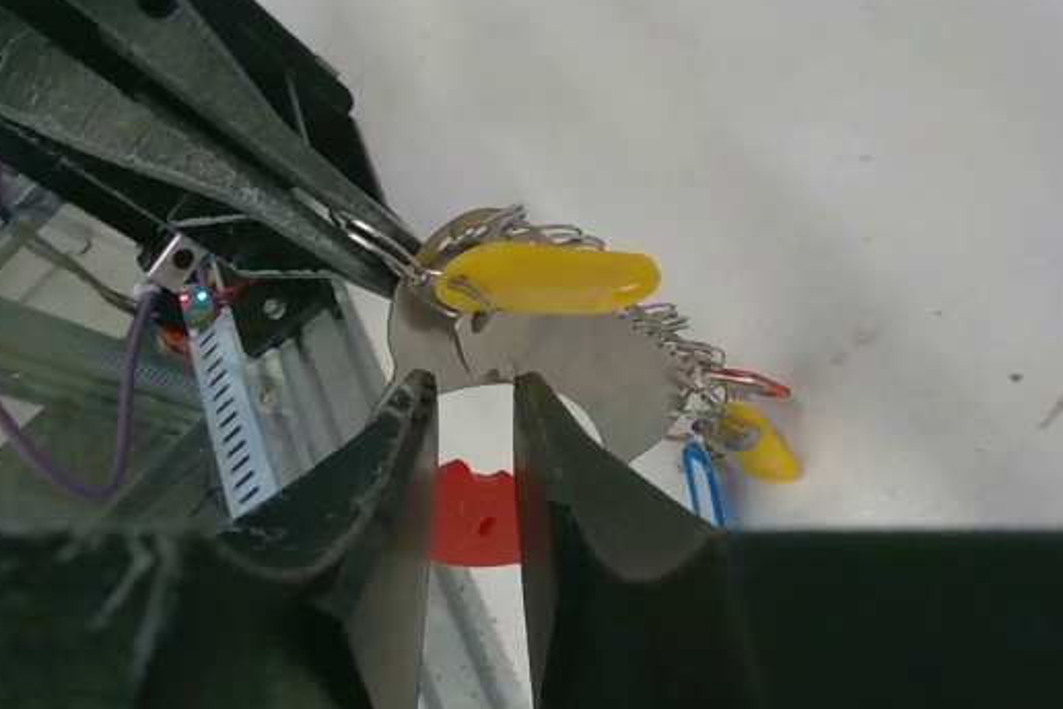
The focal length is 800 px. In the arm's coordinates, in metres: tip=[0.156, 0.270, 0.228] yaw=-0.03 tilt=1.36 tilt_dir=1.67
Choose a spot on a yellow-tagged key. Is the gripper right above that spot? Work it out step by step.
Yellow-tagged key: pixel (524, 277)
Where the gripper would land: (755, 536)
Gap right in the image ≈ 0.011 m (as if seen from straight overhead; perspective puts the point's pixel left of the landing spot)
Gap up in the image ≈ 0.019 m
Image right, in the arm's axes = (cos(yaw), sin(yaw)) = (cos(-0.03), sin(-0.03)) = (1.000, -0.030)
Image up, in the arm's axes = (-sin(yaw), cos(yaw)) = (0.030, 1.000)
Move = gap right × image right + gap up × image up = 0.011 × (1.000, -0.030) + 0.019 × (0.030, 1.000) = (0.012, 0.019) m
Target = tip + move = (0.156, 0.270) + (0.012, 0.019) = (0.168, 0.289) m
Distance to move = √(0.012² + 0.019²) = 0.022 m
Lined up (within 0.02 m)? 0.022 ≥ 0.02, so no
